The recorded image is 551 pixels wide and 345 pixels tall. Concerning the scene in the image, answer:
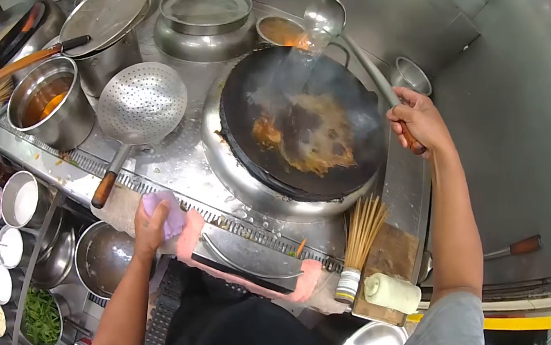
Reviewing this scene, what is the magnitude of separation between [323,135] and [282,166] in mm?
179

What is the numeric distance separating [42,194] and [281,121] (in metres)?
0.70

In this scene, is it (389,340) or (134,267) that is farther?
(389,340)

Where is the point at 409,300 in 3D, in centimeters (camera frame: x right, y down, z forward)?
(38.0, 32.8, 55.1)

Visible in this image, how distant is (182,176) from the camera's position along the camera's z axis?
0.64m

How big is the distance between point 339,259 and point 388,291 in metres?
0.19

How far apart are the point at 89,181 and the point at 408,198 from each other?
0.94 meters

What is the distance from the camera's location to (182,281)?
117.3cm

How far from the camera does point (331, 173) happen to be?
642mm

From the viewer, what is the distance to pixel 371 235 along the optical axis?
2.058 feet

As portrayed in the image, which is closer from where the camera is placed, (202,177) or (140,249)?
(140,249)

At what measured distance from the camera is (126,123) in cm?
60.9

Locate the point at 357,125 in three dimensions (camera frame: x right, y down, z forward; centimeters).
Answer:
(23.8, -13.9, 69.9)

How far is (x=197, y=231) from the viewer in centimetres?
53.5

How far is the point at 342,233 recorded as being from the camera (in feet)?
2.31

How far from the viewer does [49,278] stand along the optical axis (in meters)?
0.58

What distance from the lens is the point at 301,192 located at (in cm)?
54.8

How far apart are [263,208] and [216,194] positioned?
127 millimetres

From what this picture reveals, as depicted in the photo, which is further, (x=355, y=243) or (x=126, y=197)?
(x=355, y=243)

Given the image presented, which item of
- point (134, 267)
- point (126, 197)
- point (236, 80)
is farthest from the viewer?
point (236, 80)

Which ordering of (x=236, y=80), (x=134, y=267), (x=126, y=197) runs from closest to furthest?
(x=134, y=267), (x=126, y=197), (x=236, y=80)

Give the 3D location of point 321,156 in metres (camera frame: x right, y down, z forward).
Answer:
(0.124, -0.043, 0.674)

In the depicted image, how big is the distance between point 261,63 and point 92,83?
0.52m
